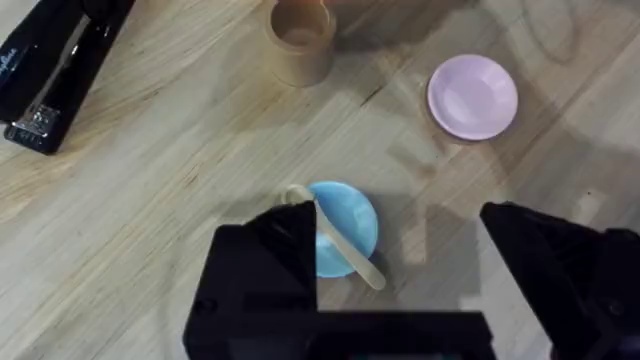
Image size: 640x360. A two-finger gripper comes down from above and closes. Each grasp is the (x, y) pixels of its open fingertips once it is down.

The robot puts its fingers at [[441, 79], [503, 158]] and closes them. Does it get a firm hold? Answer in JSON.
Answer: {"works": false, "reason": "finger_hits_object"}

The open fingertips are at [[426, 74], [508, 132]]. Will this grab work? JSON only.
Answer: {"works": true}

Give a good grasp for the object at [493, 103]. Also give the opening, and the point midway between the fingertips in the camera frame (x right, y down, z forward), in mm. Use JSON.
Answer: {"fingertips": [[432, 66], [504, 136]], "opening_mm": 90, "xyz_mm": [137, -75, 331]}

